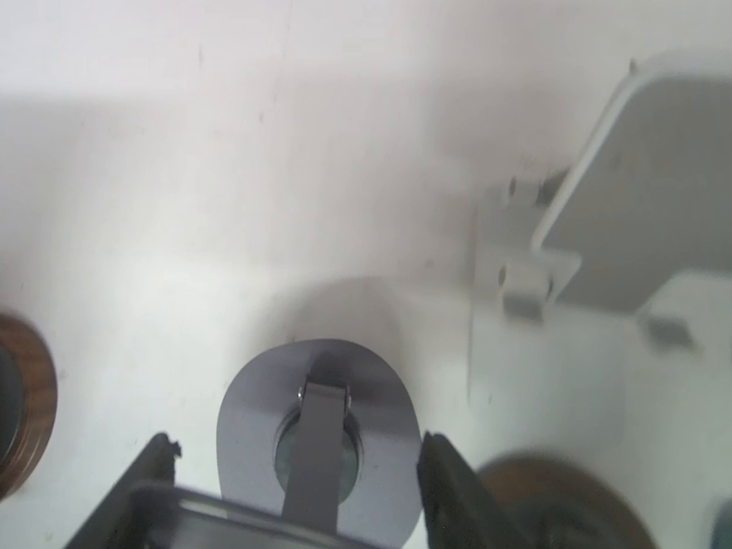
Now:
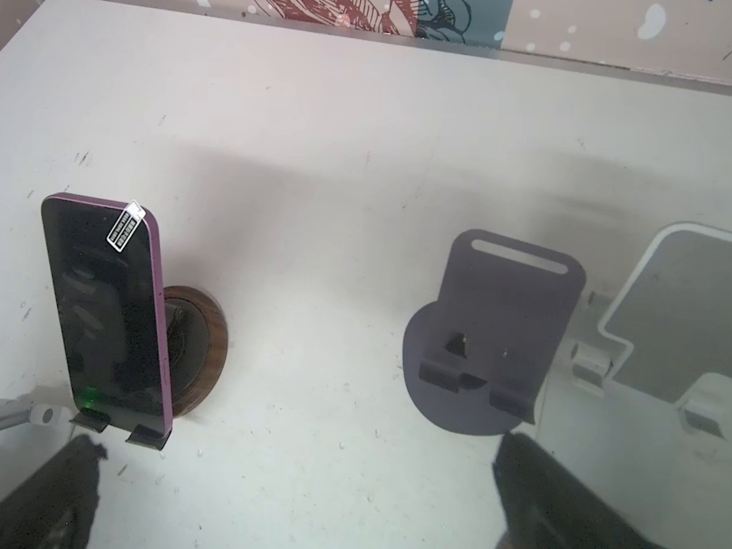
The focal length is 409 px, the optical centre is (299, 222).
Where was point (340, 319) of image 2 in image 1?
[202, 296]
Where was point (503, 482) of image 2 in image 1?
on the gripper
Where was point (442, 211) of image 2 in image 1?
[312, 110]
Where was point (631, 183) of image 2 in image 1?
[541, 14]
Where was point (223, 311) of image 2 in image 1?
[40, 331]
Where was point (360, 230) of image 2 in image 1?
[208, 164]
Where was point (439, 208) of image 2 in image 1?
[308, 106]
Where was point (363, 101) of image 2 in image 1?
out of view
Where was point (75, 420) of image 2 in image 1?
out of view
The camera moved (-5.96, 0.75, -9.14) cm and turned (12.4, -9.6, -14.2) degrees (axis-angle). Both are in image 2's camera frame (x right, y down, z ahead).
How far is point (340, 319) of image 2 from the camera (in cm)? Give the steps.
In image 1: (202, 296)
Lens distortion: small
Without the rotation = (202, 296) rotated by (-12.4, 9.6, 14.2) degrees = (242, 369)
Parallax in x = 242 − 340 = -98 px
Pixels from centre = 242 − 299 = -57 px
Depth = (focal length × move right − pixels from centre × move ahead) / parallax = (409 × (-5.96) − (-57) × (-9.14)) / (-98) = (-2437.64 − 520.98) / (-98) = -2958.62 / (-98) = 30.2 cm
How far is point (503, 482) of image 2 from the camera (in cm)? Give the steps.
In image 1: it moves with the camera, so can't triangulate
Estimated depth ≈ 9.3 cm
